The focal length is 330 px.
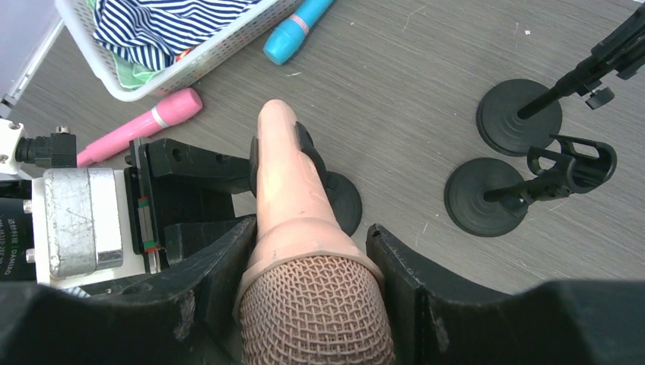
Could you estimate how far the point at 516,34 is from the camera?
484 millimetres

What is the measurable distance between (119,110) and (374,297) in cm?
60.3

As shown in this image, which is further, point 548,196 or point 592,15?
point 592,15

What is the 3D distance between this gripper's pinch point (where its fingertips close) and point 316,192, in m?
0.018

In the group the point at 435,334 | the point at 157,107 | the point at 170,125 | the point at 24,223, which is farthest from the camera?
the point at 170,125

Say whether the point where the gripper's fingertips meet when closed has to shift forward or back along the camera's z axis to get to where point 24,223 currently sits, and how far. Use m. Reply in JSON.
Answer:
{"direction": "forward", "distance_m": 0.029}

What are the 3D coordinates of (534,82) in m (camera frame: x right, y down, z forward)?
(0.306, -0.147, 0.461)

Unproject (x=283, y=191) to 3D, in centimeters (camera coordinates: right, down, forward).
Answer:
(-1.7, 0.2, 15.6)

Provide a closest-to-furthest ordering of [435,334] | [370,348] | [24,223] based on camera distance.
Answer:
[435,334] < [370,348] < [24,223]

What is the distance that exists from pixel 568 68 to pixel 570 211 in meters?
0.206

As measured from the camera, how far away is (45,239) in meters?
0.123

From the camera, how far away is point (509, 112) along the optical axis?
1.501 ft

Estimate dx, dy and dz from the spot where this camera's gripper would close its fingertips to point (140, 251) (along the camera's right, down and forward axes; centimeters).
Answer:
(-9.5, 1.8, 3.0)

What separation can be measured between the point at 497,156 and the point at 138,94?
508mm

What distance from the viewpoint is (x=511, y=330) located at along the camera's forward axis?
0.045m

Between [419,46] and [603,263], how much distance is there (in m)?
0.400

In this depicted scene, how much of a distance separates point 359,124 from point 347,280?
0.427 m

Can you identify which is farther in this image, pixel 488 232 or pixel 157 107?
pixel 157 107

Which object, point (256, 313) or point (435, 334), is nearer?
point (435, 334)

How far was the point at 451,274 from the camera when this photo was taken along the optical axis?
0.082m

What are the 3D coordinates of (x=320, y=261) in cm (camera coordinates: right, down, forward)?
(0.1, 2.3, 10.0)

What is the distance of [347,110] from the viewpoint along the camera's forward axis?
0.506 metres

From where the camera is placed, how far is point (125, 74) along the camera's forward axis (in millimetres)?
469

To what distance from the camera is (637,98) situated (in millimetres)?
454

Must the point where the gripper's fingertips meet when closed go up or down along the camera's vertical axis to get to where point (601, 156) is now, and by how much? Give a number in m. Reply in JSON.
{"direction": "up", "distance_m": 0.041}

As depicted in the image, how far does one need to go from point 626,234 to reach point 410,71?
371 millimetres

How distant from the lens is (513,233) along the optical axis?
459 millimetres
